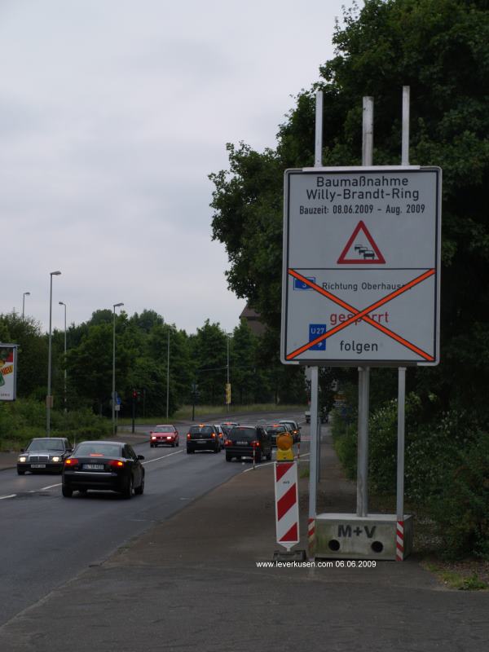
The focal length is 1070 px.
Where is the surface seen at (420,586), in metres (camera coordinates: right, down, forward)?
(1.76, 2.60, 10.68)

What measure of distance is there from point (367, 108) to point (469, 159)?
314cm

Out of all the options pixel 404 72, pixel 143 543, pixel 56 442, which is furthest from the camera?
pixel 56 442

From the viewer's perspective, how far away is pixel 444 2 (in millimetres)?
17625

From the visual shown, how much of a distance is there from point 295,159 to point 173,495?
10874 mm

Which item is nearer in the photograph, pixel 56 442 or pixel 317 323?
pixel 317 323

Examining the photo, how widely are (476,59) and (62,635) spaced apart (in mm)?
12167

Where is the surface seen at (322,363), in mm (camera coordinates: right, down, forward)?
(952, 464, 13078)

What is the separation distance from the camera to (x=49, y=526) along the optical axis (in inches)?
702

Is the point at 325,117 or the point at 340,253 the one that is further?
the point at 325,117

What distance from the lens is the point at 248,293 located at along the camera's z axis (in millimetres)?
25000

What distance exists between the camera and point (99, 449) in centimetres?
2547

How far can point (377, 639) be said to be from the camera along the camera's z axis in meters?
8.01

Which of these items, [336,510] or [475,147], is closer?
[475,147]

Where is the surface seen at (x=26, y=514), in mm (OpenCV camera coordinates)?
(-4116, 3562, 20188)

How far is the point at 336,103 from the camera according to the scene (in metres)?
19.9

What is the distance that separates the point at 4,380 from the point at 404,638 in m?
49.3

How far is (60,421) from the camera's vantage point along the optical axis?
66.7 m

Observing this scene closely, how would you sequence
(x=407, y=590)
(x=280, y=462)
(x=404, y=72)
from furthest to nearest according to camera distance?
1. (x=404, y=72)
2. (x=280, y=462)
3. (x=407, y=590)

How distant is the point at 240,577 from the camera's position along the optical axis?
1134cm

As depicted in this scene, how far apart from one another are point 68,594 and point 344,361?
4475 mm

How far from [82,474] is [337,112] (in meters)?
10.4

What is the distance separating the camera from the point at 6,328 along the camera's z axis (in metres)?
79.8
